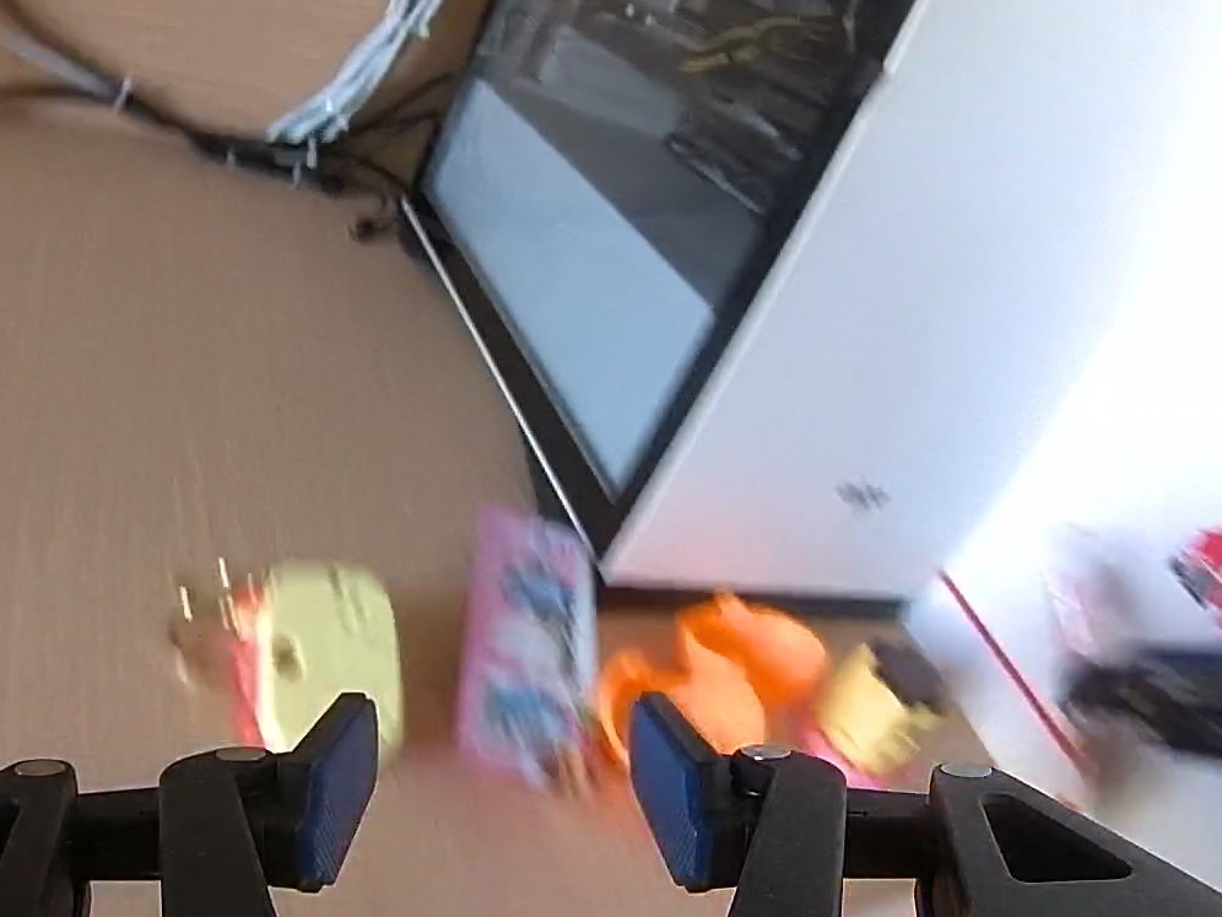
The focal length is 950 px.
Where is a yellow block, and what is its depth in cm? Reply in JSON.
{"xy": [334, 651], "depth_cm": 26.4}
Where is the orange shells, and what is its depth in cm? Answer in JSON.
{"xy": [714, 663], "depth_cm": 31.6}
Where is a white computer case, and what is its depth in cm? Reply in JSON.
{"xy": [990, 172], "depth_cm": 28.8}
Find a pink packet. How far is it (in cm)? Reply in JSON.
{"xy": [530, 651], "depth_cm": 29.7}
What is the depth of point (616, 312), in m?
0.366
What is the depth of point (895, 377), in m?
0.341
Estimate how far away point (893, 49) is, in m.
0.252
